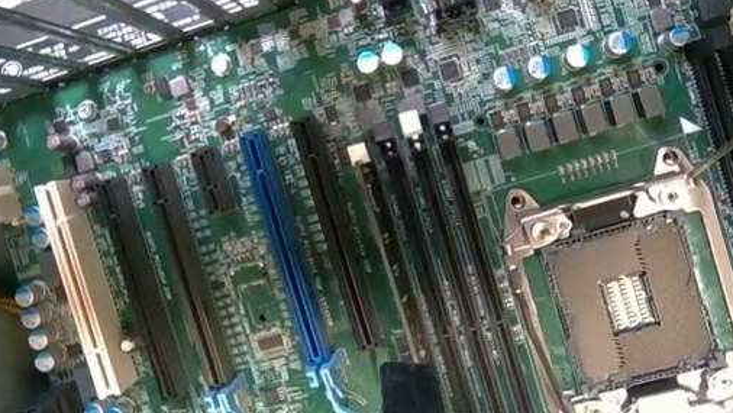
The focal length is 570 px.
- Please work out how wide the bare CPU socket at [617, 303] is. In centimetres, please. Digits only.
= 5.0
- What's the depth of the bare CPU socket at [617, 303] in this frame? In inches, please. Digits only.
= 8.3
